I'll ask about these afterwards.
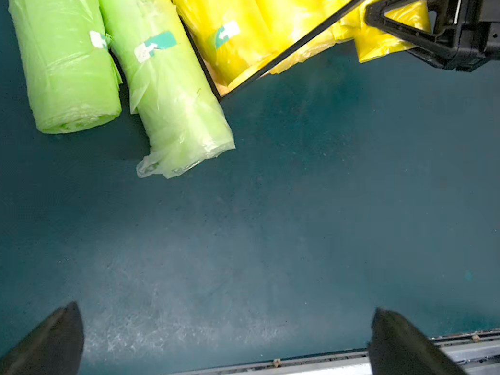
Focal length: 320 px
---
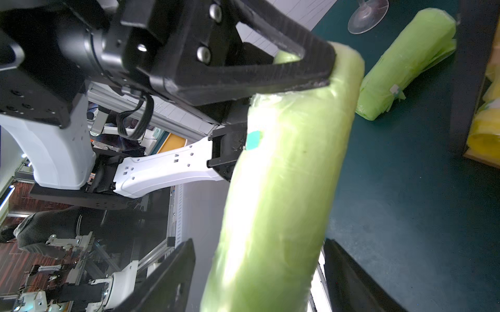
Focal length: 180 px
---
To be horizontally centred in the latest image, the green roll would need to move left.
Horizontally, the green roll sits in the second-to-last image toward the left.
